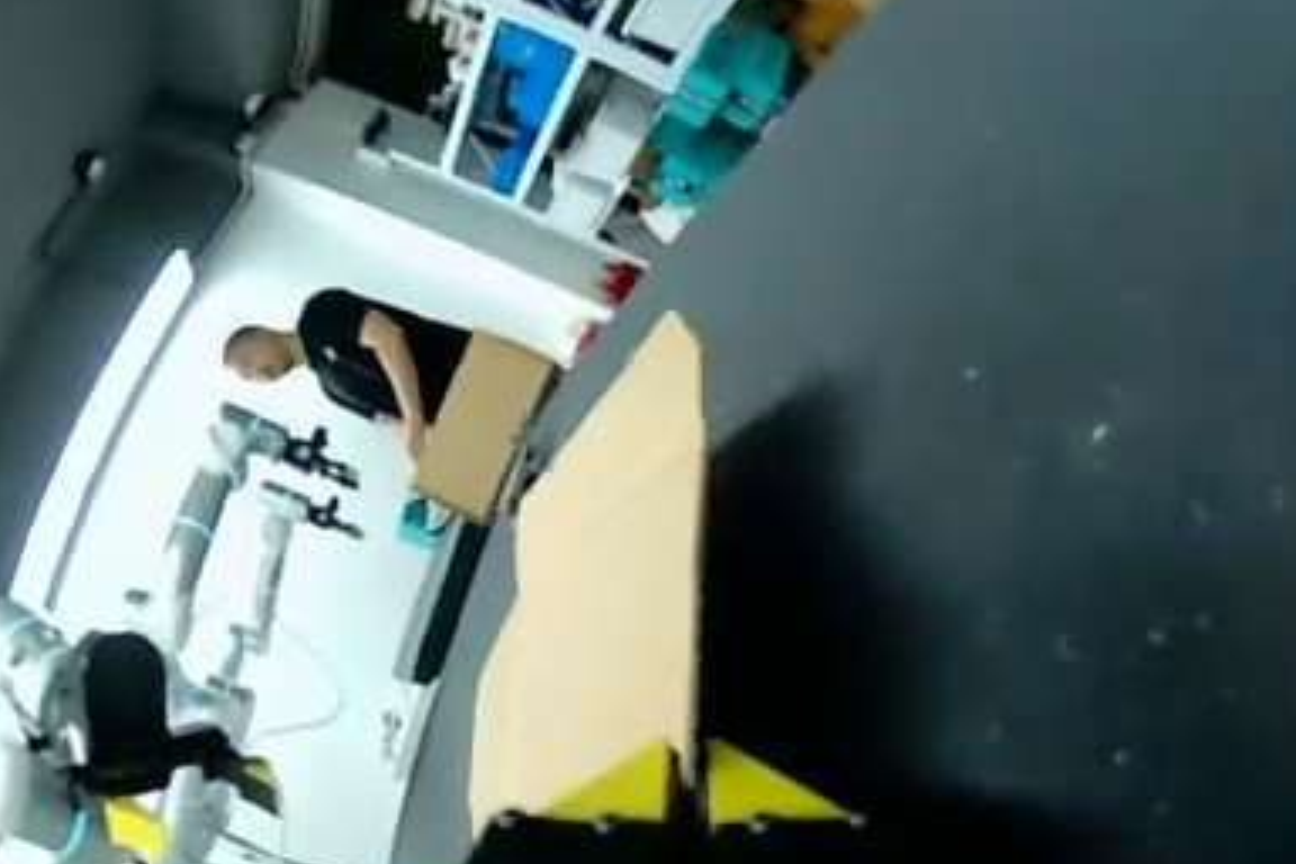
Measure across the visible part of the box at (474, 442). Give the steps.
Actual size ≈ 34.2 cm
Edge pixels: (447, 506), (516, 344)
Apparent size = √((516 − 447)² + (506 − 344)²) = 176 px
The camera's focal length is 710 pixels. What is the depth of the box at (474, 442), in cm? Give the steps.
Distance from the camera = focal length × actual size ÷ apparent size = 710 × 34.2 ÷ 176 = 138.0 cm
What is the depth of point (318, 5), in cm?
269.8
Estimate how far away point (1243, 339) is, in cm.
7.7
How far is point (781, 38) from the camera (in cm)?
220.3
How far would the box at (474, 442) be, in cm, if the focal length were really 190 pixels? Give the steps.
Distance from the camera = focal length × actual size ÷ apparent size = 190 × 34.2 ÷ 176 = 36.9 cm
